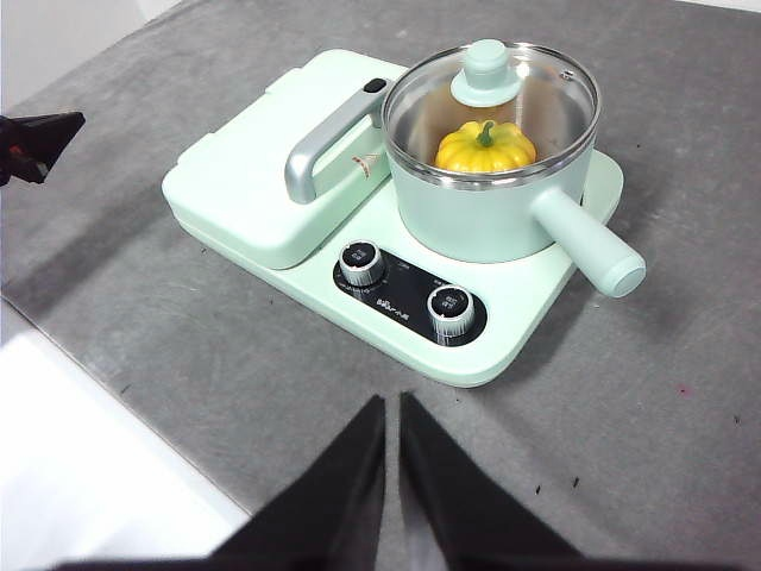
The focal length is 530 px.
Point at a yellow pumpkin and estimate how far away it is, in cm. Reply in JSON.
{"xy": [482, 148], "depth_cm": 42.3}
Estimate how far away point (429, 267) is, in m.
0.425
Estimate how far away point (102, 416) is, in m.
0.447
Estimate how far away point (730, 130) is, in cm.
54.2
